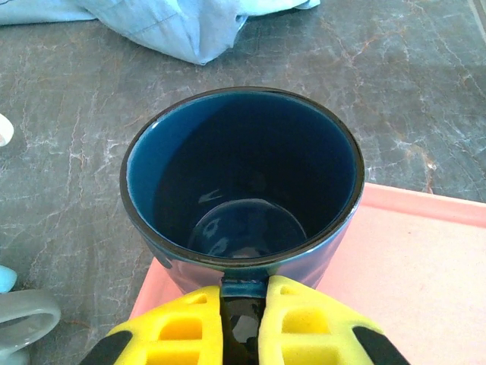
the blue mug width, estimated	8 cm
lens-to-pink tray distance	18 cm
